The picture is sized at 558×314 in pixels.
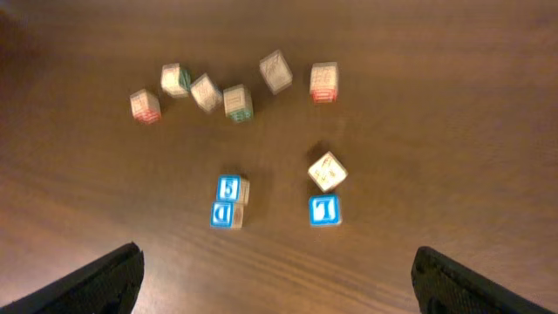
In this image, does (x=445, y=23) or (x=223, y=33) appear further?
(x=223, y=33)

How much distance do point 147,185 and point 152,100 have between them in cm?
13.2

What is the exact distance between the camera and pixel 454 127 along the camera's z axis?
322 mm

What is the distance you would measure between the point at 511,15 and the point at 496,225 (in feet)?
0.819

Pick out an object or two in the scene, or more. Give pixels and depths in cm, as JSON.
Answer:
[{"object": "single blue cube", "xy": [324, 210], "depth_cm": 31.0}]

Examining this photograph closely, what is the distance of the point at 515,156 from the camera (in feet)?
0.974

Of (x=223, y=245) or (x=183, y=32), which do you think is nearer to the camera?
(x=223, y=245)

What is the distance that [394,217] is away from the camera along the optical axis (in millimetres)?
317

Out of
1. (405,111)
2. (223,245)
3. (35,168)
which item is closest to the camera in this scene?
(405,111)

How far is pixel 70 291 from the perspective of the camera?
6.3 cm

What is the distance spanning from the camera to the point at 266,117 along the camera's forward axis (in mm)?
398

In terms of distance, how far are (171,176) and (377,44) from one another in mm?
346

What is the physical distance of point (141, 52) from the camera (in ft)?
1.674

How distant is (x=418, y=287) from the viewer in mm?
92

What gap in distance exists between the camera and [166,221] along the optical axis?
1.326 ft

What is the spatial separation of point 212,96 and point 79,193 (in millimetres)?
286

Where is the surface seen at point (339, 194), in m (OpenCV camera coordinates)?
(0.076, 0.046, 0.342)

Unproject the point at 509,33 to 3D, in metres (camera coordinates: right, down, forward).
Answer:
(0.275, -0.144, 0.330)
